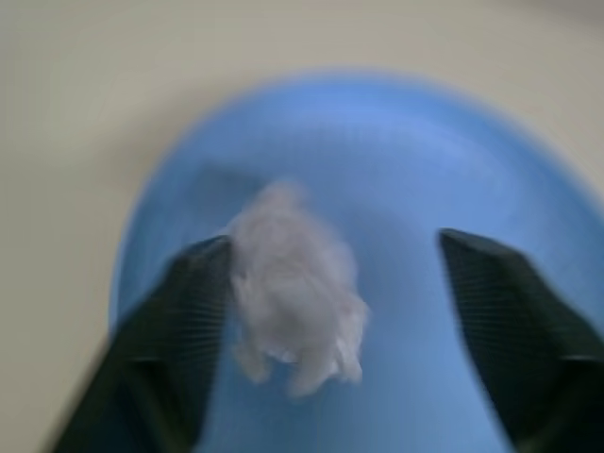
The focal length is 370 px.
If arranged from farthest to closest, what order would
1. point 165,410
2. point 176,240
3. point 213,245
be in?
point 176,240, point 213,245, point 165,410

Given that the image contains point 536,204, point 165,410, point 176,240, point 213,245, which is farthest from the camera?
point 536,204

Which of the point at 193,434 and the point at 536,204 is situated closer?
the point at 193,434

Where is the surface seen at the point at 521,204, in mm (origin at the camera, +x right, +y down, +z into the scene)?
(113, -13, 189)

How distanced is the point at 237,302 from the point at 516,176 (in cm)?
16.9

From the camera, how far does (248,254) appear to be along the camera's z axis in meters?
0.10

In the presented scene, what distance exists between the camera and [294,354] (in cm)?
9.4

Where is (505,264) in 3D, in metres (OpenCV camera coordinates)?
(0.041, 0.007, 0.073)

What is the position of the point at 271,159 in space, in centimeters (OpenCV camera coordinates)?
(-1.2, -3.0, 16.5)

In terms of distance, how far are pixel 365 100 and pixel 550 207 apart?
10.8 cm

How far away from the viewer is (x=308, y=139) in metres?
0.17

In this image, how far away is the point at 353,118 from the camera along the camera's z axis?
18.5 centimetres

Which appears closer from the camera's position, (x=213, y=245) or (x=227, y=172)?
(x=213, y=245)

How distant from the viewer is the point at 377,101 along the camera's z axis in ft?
0.62

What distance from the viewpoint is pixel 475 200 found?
0.19m

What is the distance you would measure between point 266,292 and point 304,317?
0.038 ft

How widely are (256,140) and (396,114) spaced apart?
77 millimetres

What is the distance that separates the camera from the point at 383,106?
0.19 metres

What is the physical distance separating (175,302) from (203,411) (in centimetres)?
2.4

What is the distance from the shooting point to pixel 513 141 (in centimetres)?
19.2

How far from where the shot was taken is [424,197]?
18.3 centimetres

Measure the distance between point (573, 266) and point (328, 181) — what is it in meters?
0.12

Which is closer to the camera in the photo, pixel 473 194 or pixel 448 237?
pixel 448 237
